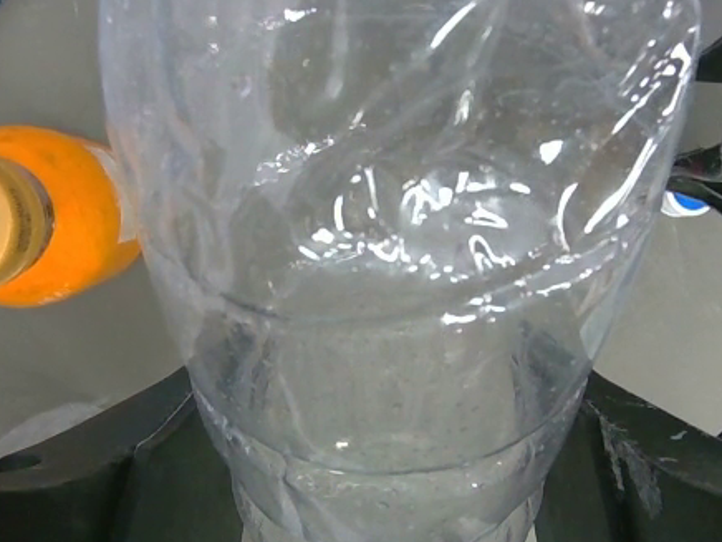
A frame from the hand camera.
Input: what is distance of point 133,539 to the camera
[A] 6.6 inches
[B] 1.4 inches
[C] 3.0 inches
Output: C
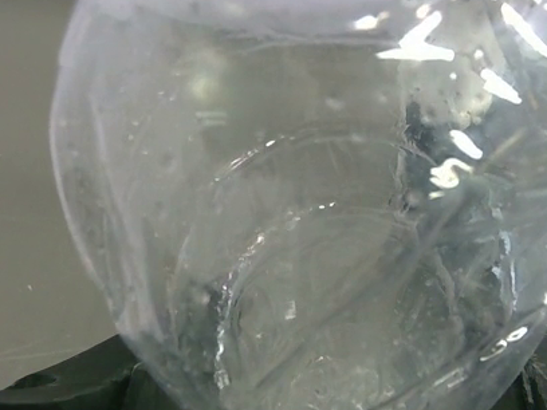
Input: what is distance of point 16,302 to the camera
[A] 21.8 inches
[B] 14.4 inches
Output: A
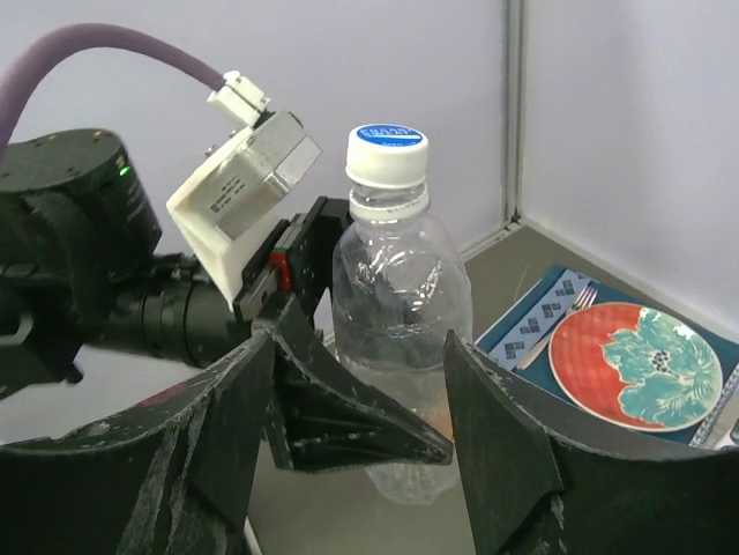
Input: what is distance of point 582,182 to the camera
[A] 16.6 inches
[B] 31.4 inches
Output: B
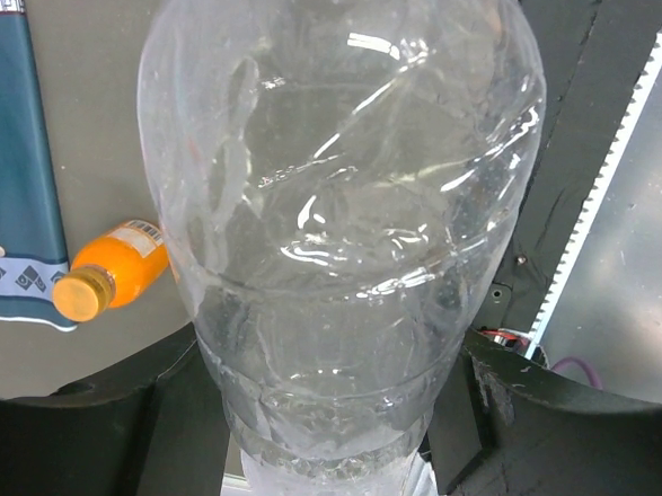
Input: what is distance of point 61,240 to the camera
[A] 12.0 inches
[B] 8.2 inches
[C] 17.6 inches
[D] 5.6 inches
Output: C
